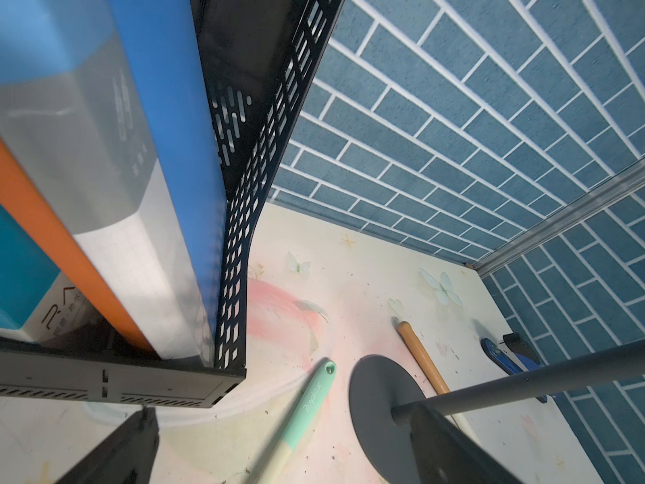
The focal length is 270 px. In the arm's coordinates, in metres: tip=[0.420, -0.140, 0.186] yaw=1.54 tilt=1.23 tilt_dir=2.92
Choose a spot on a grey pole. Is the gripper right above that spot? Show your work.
Grey pole: at (597, 370)
Spot straight below the gripper: (175, 466)
Offset right in the picture: about 0.218 m
Offset up in the picture: about 0.042 m
Picture right, in the arm's axes = (cos(yaw), sin(yaw)) = (cos(1.54), sin(1.54)) = (0.031, 1.000)
Picture up, in the arm's axes = (-sin(yaw), cos(yaw)) = (-1.000, 0.031)
Move = offset right * picture right + offset up * picture up = 0.218 * (0.031, 1.000) + 0.042 * (-1.000, 0.031) = (-0.035, 0.219) m
Target = tip + move = (0.420, -0.140) + (-0.035, 0.219) = (0.385, 0.079) m
Distance to move = sqrt((-0.035)^2 + 0.219^2) = 0.222 m
Lined up (within 0.02 m)? 0.222 >= 0.02, so no
